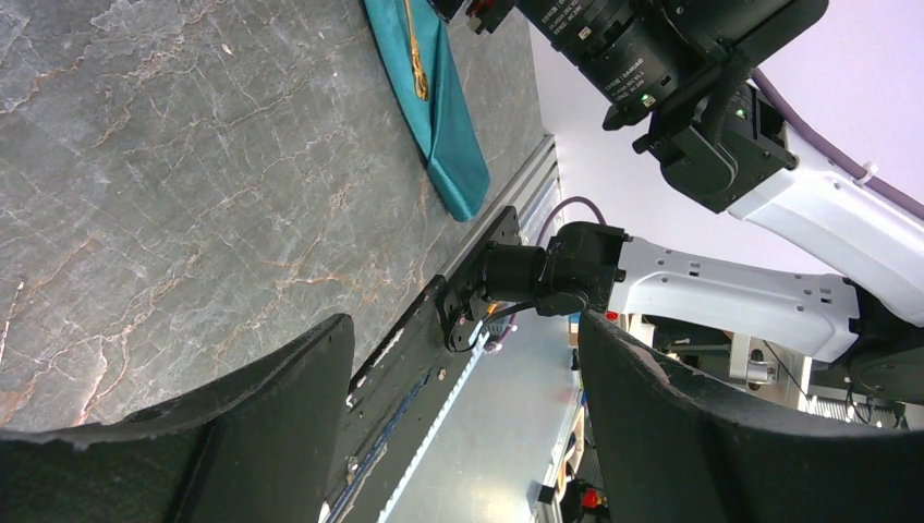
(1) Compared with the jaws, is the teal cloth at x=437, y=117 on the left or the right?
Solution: Left.
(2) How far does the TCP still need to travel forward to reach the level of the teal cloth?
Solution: 10.3 inches.
